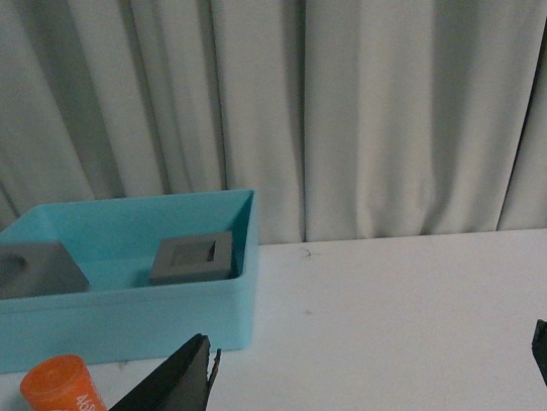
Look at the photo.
Compute the x-y correction (tool frame, no approach) needed to point the gripper at the orange cylinder. Roughly is fine.
9 inches to the left / 7 inches down

Please estimate how far the orange cylinder lies ahead of the gripper tips along its pointing axis. Roughly is fine.
~5 inches

